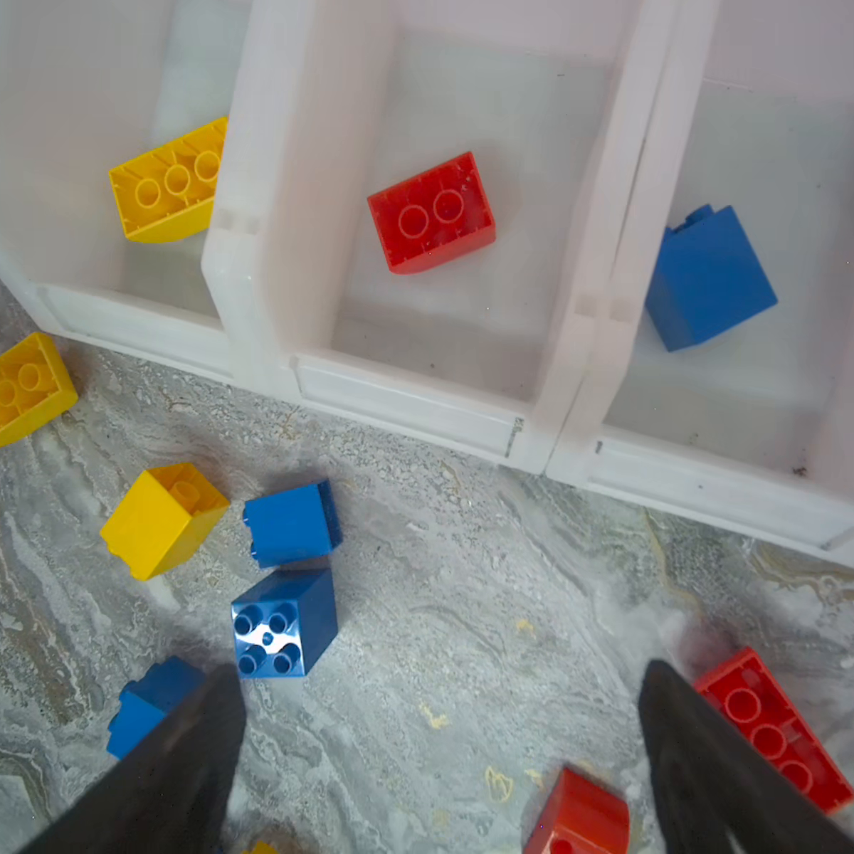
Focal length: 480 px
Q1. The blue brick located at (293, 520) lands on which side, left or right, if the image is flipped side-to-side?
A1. right

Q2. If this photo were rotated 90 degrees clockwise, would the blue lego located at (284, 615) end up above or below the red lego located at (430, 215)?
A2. above

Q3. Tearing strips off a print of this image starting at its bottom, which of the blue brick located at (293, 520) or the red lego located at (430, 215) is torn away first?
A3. the blue brick

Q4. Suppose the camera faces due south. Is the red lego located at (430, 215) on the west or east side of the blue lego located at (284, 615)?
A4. west

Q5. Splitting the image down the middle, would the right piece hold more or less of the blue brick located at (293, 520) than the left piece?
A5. less

